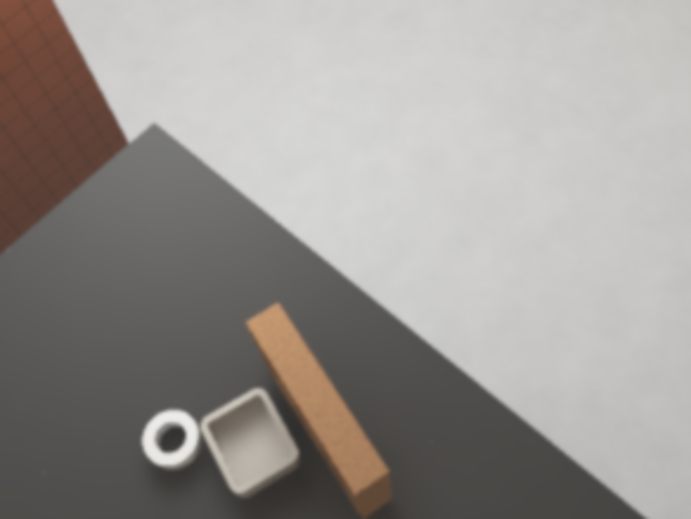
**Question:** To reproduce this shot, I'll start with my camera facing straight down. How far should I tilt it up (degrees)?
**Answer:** approx. 25 deg

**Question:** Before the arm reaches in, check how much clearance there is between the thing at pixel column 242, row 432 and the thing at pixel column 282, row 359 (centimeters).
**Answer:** approx. 1.5 cm

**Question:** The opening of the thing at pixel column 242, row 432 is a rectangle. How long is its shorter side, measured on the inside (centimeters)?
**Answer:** approx. 5.9 cm

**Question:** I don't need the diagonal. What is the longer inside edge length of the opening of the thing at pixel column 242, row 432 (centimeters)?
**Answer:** approx. 7.1 cm

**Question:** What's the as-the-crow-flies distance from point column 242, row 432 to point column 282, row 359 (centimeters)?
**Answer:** approx. 13.9 cm

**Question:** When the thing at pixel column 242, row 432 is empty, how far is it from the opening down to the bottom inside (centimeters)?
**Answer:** approx. 2.1 cm

